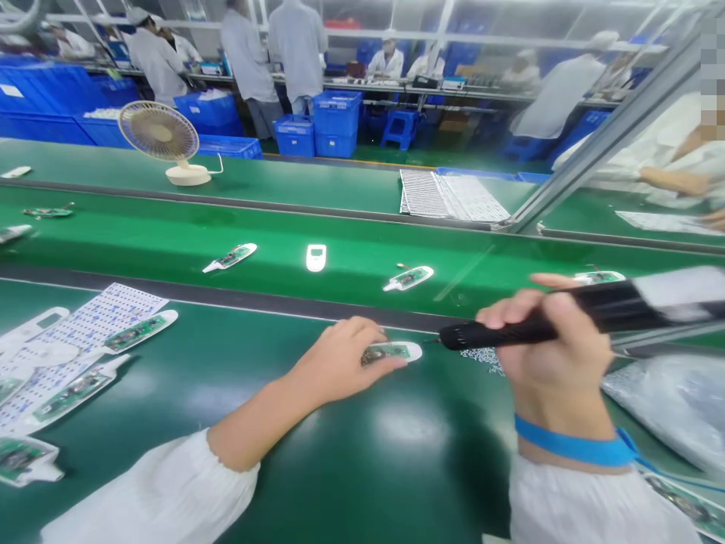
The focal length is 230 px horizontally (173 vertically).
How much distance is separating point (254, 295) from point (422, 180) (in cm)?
67.1

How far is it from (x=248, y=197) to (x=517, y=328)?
788 mm

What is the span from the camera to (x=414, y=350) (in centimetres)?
33.4

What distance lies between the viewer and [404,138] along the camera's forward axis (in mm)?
3094

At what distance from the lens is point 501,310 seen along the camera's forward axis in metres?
0.22

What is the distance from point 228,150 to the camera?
1744mm

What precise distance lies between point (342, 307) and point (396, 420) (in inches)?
18.00

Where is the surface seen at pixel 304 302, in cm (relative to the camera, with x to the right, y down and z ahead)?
(-9.7, 6.8, 38.5)

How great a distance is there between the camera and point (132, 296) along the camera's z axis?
36.1 cm

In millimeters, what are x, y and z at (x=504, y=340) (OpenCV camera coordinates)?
(131, 84, 228)

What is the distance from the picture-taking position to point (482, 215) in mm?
629

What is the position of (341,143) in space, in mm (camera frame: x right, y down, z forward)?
(-252, -2019, 2728)

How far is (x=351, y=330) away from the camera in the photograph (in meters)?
0.29

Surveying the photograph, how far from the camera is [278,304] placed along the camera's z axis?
37.5cm

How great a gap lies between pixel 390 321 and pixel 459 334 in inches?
6.70

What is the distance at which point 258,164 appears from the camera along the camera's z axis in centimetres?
183.8
